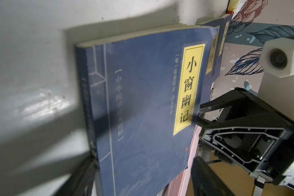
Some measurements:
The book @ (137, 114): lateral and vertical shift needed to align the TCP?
0.2cm to the left and 2.0cm up
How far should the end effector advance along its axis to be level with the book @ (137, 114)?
2.2cm
